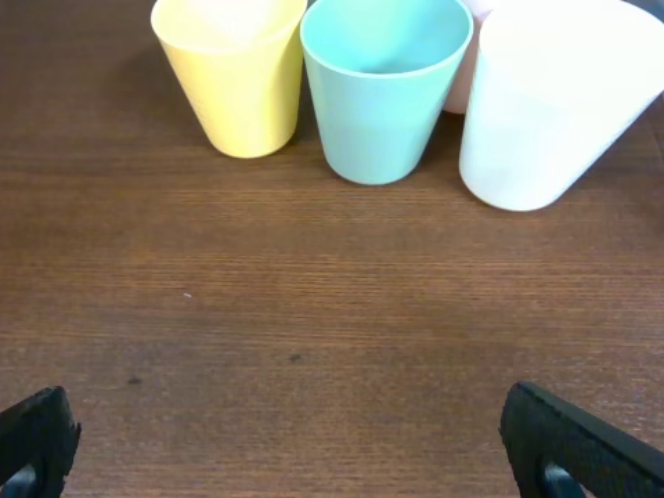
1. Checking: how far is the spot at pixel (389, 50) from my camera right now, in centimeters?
Around 25.0 cm
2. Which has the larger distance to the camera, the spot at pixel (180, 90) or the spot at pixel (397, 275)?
The spot at pixel (180, 90)
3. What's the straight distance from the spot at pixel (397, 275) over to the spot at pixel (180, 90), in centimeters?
Around 20.6 cm
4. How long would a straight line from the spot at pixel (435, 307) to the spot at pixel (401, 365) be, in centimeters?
Around 3.5 cm
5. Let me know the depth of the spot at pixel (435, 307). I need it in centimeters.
Around 22.5 cm
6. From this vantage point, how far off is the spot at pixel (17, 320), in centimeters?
Around 22.1 cm
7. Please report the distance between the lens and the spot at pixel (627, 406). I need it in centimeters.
Around 20.1 cm
